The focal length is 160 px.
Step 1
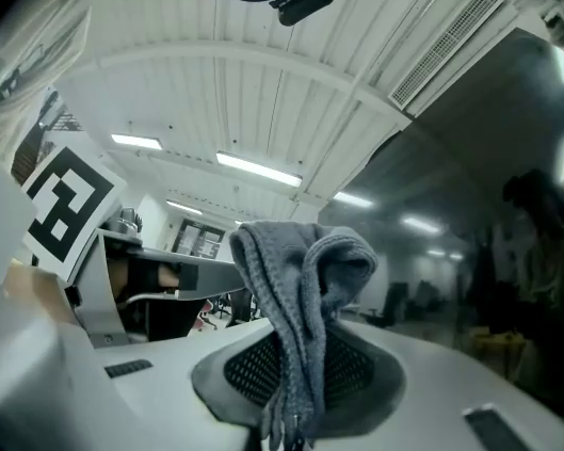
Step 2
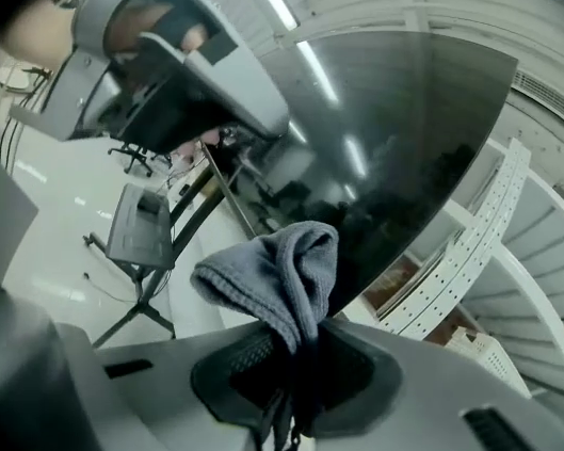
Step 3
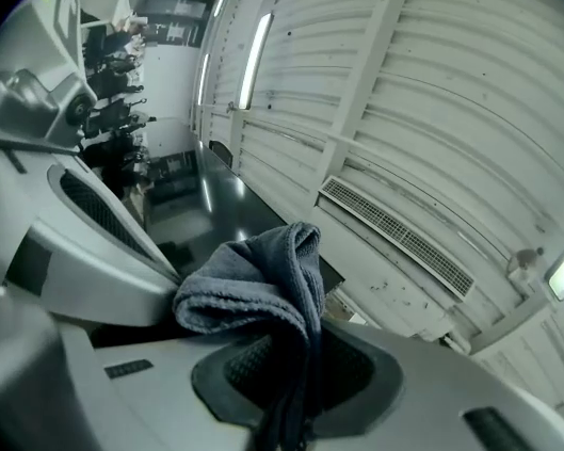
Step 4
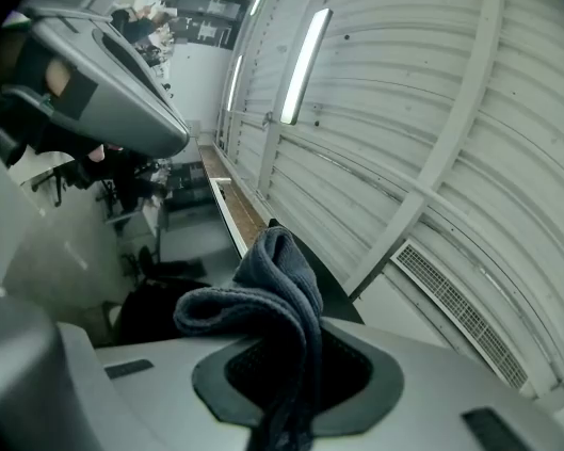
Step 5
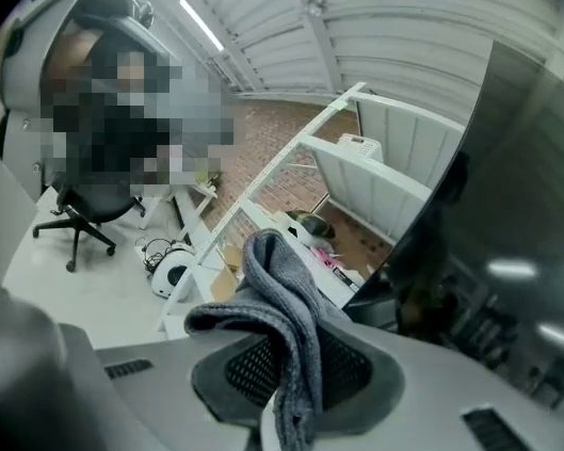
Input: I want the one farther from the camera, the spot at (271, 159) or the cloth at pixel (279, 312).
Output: The spot at (271, 159).
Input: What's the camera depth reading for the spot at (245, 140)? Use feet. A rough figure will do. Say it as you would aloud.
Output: Eight feet.
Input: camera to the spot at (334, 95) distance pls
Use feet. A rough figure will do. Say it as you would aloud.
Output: Five feet.
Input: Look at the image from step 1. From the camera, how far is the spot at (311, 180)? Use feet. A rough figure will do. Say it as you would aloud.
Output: Nine feet.
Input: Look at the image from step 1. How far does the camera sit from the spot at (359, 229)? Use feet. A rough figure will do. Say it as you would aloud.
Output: Two feet.
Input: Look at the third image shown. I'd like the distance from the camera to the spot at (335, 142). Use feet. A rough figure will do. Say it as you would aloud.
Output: Four feet.
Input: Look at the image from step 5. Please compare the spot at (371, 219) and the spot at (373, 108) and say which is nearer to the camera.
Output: The spot at (373, 108).
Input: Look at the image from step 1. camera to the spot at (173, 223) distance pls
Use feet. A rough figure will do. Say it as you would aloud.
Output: Sixteen feet.
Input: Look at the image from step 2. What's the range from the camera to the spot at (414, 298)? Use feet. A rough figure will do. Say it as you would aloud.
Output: One foot.
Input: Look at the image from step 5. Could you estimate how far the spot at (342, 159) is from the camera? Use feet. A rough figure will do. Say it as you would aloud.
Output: Two feet.
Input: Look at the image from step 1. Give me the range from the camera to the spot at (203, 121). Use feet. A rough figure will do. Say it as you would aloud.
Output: Seven feet.
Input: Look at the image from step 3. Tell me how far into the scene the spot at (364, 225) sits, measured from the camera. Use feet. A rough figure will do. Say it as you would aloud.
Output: Three feet.
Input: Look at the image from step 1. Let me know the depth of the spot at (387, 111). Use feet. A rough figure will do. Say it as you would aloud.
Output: Four feet.
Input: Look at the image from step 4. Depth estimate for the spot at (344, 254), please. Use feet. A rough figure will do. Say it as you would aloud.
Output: Five feet.
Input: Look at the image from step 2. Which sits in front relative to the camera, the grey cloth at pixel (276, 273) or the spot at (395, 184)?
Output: The grey cloth at pixel (276, 273).
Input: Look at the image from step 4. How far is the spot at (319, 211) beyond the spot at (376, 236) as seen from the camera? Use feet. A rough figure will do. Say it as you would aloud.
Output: Two feet.
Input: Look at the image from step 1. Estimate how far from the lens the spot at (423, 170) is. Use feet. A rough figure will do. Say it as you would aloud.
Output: One foot.
